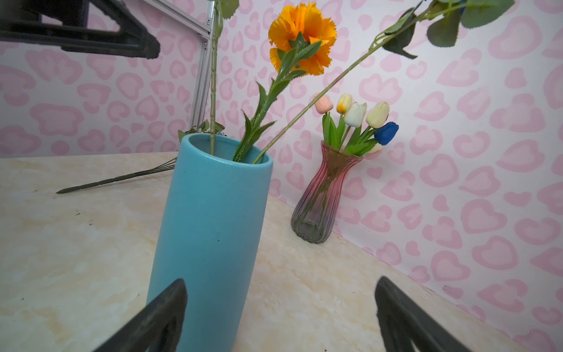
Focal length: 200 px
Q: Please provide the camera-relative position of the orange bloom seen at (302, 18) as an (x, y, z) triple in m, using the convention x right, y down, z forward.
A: (0.024, -0.163, 0.216)
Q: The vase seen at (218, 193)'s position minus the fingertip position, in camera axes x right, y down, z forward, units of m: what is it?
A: (-0.041, -0.040, 0.038)
